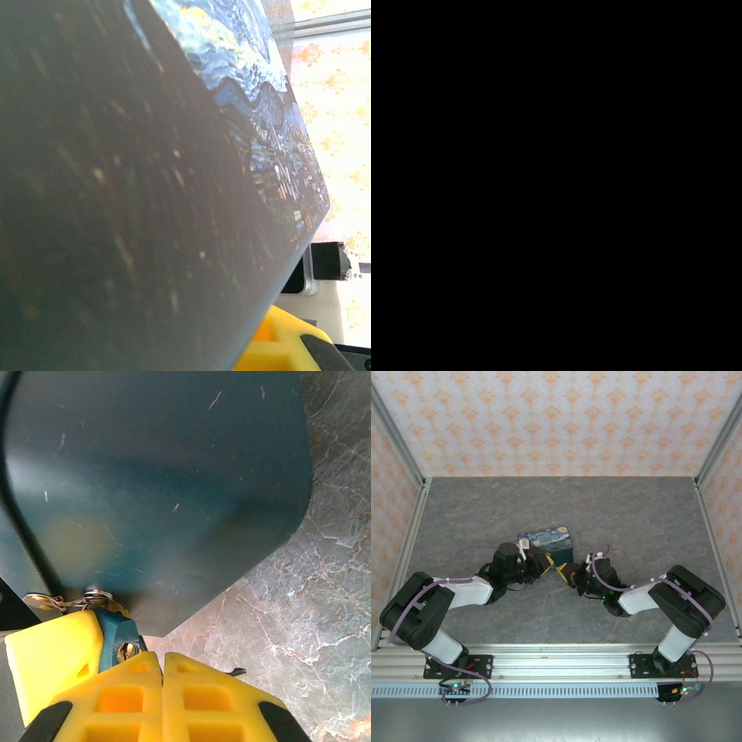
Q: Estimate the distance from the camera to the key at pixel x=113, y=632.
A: 107 mm.
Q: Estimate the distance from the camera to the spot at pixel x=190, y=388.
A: 66 mm.
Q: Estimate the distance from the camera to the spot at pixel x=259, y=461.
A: 71 mm.
